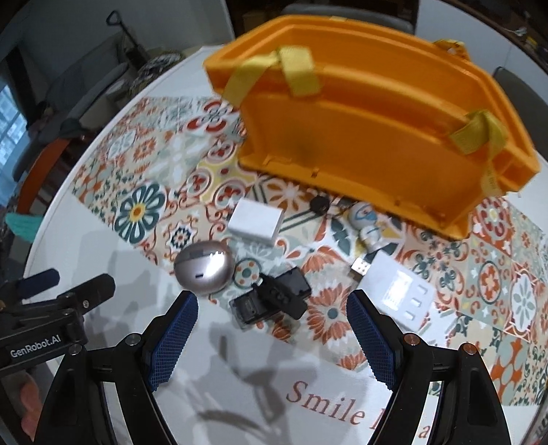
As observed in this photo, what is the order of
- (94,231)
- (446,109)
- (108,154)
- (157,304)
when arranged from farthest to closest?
(108,154) → (94,231) → (157,304) → (446,109)

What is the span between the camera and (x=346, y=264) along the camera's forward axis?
0.211 meters

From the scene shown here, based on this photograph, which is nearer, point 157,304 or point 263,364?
point 263,364

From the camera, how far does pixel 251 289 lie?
8.34 inches

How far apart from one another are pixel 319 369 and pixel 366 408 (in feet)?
0.223

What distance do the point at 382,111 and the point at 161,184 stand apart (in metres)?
0.285

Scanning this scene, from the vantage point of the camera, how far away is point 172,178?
291mm

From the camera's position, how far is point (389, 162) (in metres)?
0.176

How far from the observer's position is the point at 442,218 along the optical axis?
196 millimetres

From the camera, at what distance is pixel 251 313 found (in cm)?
18.2

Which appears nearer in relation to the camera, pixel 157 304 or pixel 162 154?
pixel 157 304

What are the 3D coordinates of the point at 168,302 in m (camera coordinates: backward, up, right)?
(-0.216, -0.086, -0.116)

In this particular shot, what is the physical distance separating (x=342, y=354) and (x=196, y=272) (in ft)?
0.508

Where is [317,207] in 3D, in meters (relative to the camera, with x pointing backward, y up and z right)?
(-0.238, 0.016, 0.047)

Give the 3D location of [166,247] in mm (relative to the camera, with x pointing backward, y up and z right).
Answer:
(-245, -29, -127)

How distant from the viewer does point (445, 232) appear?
0.630 feet

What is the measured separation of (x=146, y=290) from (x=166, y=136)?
25.8 cm

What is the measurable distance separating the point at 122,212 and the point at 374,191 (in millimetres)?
339

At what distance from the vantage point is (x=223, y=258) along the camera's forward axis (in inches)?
7.98

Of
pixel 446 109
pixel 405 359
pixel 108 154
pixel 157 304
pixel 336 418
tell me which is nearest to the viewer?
pixel 405 359

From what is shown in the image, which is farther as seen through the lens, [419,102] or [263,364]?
[263,364]

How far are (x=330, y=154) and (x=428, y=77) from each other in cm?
19.4

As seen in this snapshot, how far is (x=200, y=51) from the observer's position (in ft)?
1.775
